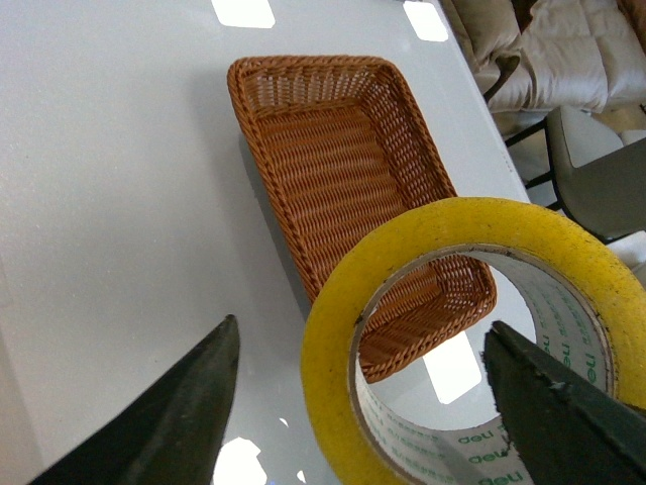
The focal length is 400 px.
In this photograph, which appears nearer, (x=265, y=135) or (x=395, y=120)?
(x=265, y=135)

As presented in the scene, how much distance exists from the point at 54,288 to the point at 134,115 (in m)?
0.184

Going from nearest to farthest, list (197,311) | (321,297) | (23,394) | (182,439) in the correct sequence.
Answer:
1. (182,439)
2. (321,297)
3. (23,394)
4. (197,311)

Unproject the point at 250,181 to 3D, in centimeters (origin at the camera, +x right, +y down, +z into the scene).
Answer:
(-7.7, -7.1, 43.1)

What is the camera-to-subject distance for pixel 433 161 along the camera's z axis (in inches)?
18.95

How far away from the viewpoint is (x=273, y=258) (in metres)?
0.414

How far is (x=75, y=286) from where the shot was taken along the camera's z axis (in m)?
0.327

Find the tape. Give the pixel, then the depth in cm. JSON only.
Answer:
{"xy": [333, 345], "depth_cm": 11.5}

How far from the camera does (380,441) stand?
0.118m

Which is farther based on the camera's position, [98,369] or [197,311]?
[197,311]

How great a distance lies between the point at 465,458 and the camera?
13.3cm

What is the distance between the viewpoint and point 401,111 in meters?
0.501

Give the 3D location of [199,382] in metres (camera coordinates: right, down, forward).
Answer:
(-0.023, 0.025, 0.075)

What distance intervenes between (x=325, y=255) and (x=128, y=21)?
328mm

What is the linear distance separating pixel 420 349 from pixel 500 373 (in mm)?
308

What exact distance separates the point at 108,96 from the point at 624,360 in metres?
0.445

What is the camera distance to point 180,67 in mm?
439

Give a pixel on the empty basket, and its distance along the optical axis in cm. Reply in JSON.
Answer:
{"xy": [333, 163], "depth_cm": 47.7}

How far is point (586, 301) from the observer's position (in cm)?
11.2
